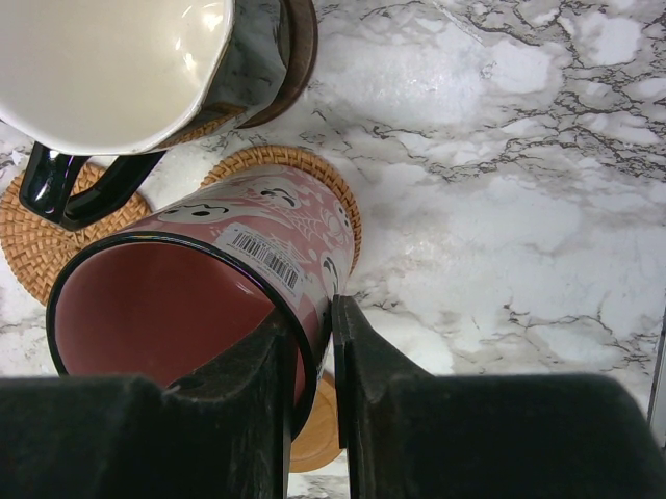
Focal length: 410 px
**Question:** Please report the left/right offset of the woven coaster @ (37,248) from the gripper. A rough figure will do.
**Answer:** Roughly 18 centimetres left.

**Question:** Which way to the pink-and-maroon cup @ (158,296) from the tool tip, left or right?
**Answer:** I'm going with left.

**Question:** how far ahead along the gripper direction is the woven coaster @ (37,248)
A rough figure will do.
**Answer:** About 9 centimetres, forward only.

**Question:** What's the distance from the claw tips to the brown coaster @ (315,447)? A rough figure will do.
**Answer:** 18 centimetres in a straight line.

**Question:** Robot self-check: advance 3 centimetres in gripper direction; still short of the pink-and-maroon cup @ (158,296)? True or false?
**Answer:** False

